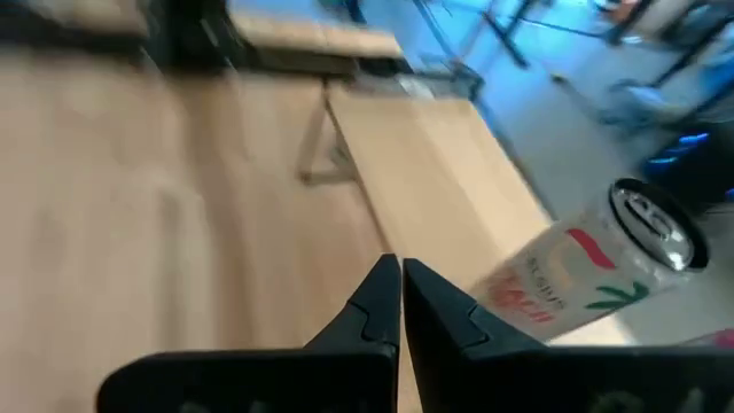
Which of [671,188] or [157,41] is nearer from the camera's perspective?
[157,41]

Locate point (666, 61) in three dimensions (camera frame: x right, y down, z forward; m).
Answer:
(2.877, -1.426, 3.626)

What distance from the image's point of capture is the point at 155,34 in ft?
1.734

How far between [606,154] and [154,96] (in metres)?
2.790

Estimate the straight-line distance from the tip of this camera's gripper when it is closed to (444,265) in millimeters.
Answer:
215

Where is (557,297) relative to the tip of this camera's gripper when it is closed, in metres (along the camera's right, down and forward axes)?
(0.093, 0.033, 0.101)

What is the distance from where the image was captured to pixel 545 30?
348.9cm

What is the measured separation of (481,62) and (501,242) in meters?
2.687

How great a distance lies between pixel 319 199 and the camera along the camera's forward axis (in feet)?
1.638

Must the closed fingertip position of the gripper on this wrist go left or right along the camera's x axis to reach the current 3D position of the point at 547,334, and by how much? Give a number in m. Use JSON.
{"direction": "right", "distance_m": 0.098}

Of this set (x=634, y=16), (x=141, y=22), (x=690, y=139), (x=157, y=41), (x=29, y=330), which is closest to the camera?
(x=29, y=330)

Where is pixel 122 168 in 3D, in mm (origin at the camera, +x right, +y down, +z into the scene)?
(-295, -45, 432)

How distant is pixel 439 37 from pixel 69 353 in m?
2.849

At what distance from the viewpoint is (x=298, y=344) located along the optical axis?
0.383 metres

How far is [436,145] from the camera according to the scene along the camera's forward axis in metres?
0.406

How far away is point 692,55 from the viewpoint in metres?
3.183

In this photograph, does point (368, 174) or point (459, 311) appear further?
point (368, 174)

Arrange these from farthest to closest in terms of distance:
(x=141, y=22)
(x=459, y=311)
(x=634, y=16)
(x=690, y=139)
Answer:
(x=634, y=16), (x=690, y=139), (x=141, y=22), (x=459, y=311)

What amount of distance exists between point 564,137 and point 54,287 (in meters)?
2.725

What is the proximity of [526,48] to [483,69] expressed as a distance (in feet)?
2.459

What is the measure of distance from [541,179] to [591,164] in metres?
0.528

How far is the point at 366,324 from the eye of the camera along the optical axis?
0.217 feet

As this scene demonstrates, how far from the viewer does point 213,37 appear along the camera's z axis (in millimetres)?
552

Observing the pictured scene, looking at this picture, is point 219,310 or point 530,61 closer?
point 219,310

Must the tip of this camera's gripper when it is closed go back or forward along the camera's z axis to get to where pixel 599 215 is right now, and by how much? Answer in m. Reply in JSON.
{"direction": "forward", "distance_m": 0.075}

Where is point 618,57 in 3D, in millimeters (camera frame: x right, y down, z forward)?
(2468, -1499, 3725)

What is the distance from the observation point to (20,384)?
0.969 feet
